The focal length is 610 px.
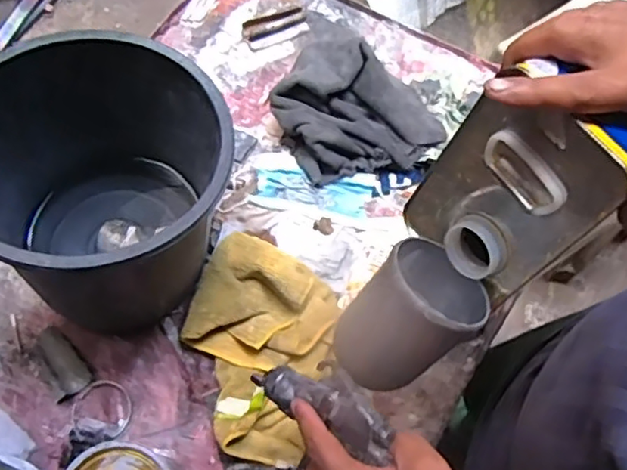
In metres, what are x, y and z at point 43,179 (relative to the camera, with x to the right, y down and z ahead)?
(-0.307, -0.063, 0.682)

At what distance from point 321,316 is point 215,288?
129mm

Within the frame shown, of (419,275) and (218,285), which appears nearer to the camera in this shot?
(419,275)

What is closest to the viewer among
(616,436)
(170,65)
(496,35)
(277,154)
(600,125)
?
(616,436)

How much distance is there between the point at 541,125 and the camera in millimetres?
363

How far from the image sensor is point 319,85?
2.587 ft

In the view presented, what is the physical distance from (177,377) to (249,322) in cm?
10.8

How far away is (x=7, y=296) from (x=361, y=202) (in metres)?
0.466

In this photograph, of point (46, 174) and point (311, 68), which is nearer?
point (46, 174)

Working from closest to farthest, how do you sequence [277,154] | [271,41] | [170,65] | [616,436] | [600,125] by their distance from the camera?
[616,436], [600,125], [170,65], [277,154], [271,41]

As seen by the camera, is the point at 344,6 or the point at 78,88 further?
the point at 344,6

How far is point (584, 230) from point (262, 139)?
1.766ft

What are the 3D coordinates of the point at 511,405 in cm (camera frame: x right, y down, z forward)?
(17.7, 15.3, 54.8)

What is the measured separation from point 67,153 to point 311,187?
0.982 ft

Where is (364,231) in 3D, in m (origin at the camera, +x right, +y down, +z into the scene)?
(0.064, -0.004, 0.775)

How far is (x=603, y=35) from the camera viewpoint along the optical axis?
350 millimetres

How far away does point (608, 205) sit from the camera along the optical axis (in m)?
0.351

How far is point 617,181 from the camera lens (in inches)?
13.47

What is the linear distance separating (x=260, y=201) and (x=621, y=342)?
505 mm

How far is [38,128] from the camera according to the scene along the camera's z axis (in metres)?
0.655

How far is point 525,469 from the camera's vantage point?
383 millimetres

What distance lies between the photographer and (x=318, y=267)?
29.15 inches

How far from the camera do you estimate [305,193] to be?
0.784 m
